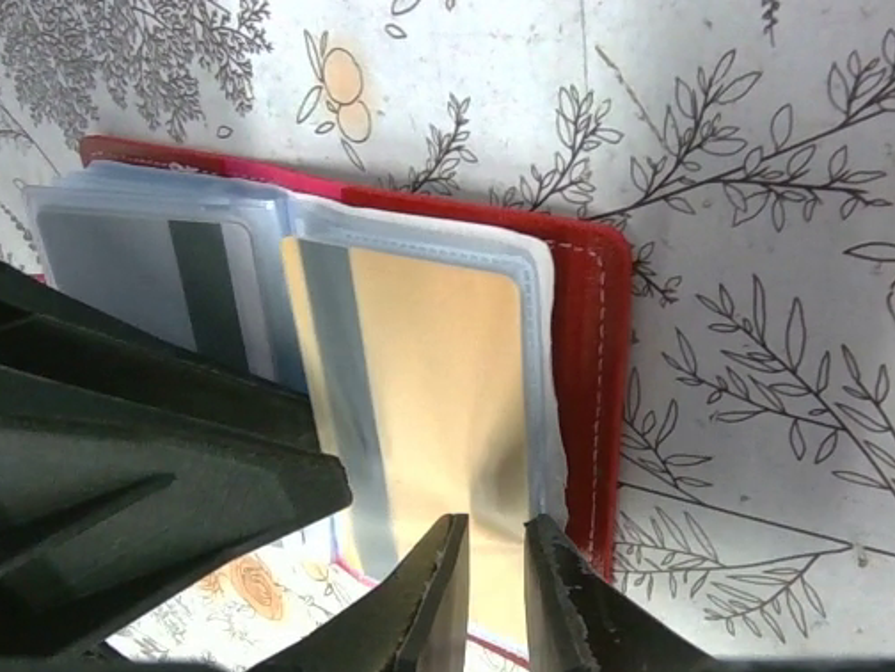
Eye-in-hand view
1. Gripper aimed at the red cover near (588,248), within 2 centimetres?
no
2. Can you tell how far the red cover near (588,248) is from the camera? No need to be exact. Answer in a sentence.
It's about 12 centimetres away.
